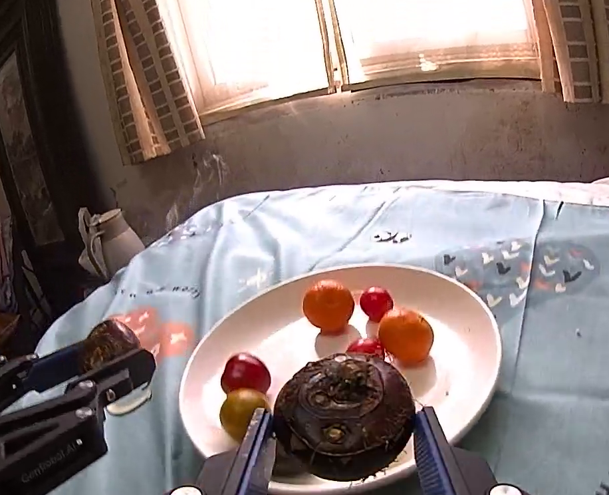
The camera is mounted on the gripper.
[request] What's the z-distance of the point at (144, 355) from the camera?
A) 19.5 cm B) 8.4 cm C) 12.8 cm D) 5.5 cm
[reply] A
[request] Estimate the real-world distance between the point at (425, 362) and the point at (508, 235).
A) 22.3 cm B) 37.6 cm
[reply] A
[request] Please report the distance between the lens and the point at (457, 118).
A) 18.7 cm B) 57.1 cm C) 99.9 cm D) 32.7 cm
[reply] C
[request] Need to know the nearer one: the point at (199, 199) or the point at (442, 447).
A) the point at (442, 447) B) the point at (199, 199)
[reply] A
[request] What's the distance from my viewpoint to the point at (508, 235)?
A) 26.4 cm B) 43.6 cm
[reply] B
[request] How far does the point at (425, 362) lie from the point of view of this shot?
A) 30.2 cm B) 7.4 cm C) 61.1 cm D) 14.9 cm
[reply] A
